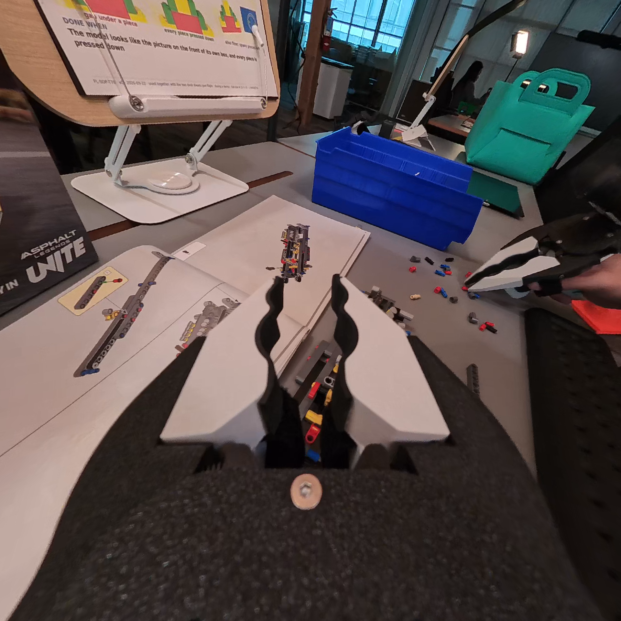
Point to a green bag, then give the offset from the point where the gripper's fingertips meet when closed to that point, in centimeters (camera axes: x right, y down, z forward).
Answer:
[524, 134], offset (79.6, -64.0, 81.7)

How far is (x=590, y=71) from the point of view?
4073 mm

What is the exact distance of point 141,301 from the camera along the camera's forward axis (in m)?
0.236

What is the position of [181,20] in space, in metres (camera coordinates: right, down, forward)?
(-0.141, -0.317, 0.285)

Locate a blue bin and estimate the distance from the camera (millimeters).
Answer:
(386, 191), 437 millimeters

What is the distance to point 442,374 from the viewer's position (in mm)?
80

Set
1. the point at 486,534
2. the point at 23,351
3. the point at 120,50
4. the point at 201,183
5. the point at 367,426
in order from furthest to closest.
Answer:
the point at 201,183
the point at 120,50
the point at 23,351
the point at 367,426
the point at 486,534

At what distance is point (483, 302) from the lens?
1.259 ft

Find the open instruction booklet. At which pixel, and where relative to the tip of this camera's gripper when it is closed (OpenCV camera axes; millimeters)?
(141, 322), offset (-148, 25, 74)

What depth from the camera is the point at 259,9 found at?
0.362 metres

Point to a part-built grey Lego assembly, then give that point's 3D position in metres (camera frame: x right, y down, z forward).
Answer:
[319, 383], at (0.007, 0.058, 0.208)

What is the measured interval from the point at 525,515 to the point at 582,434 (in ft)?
0.912

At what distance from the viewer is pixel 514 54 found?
399.9 centimetres

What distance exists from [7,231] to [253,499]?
287 mm

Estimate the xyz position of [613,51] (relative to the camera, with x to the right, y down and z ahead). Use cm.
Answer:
(451.6, -385.6, 388.1)

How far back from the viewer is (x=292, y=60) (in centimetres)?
484.3

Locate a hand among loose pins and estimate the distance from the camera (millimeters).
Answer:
(516, 274), 348 millimeters

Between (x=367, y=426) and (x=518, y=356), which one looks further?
(x=518, y=356)

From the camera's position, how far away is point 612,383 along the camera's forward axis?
0.286 metres

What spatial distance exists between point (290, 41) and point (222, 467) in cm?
663.4

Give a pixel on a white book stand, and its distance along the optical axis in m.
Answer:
[161,191], 0.401 m

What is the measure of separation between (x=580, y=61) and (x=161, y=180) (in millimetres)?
6906
